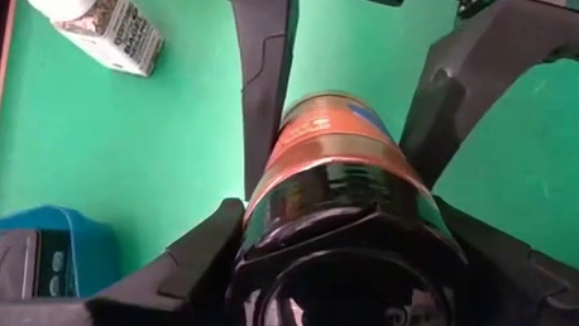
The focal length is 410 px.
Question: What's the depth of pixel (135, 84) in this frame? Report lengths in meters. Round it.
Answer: 0.36 m

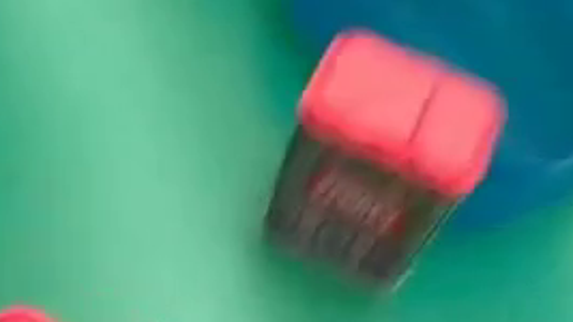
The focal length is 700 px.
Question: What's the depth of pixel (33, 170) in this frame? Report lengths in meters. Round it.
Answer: 0.29 m

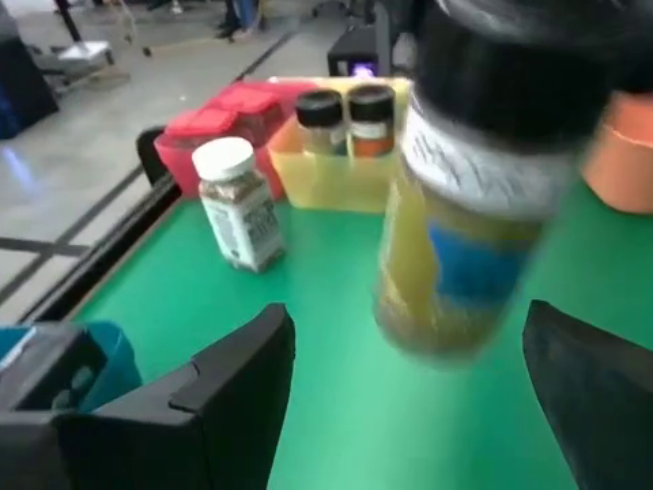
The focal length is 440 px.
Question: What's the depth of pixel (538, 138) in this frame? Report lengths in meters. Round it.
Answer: 0.09 m

